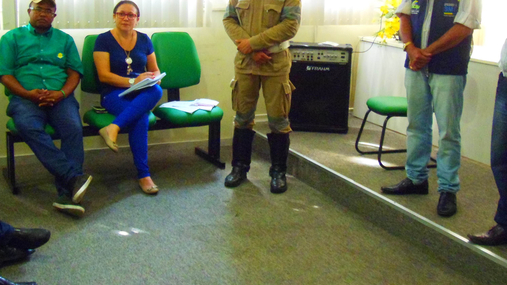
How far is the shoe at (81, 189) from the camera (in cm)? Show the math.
Opposite edges: (87, 174), (73, 202)
Real size parallel to the image plane ≈ 20.6 cm
Size in pixels = √((87 - 73)² + (202 - 174)²) = 31 px
Focal length ≈ 630 px
Depth = focal length · real size / size in pixels = 630 · 20.6 / 31 = 418.6 cm
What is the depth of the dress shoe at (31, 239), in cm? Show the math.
Opposite edges: (9, 238), (49, 238)
Real size parallel to the image plane ≈ 21.3 cm
Size in pixels = 49 - 9 = 40 px
Depth = focal length · real size / size in pixels = 630 · 21.3 / 40 = 335.5 cm
